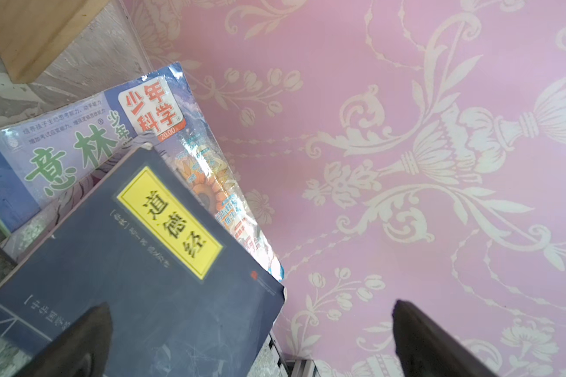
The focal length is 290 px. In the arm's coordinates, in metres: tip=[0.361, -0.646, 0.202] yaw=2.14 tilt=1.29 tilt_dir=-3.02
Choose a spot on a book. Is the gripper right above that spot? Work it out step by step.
Book: at (138, 251)
Spot straight below the gripper: (44, 334)
Offset right in the picture ≈ 0.042 m
Offset up in the picture ≈ 0.051 m
Picture right, in the arm's axes = (cos(yaw), sin(yaw)) = (cos(2.14), sin(2.14)) = (-0.539, 0.842)
Picture up, in the arm's axes = (-sin(yaw), cos(yaw)) = (-0.842, -0.539)
Move = offset right × picture right + offset up × picture up = 0.042 × (-0.539, 0.842) + 0.051 × (-0.842, -0.539) = (-0.066, 0.008) m
New position = tip + move = (0.361, -0.646) + (-0.066, 0.008) = (0.295, -0.638) m
Distance to move = √((-0.066)² + 0.008²) = 0.066 m
Lined up (within 0.02 m)? 0.066 ≥ 0.02, so no
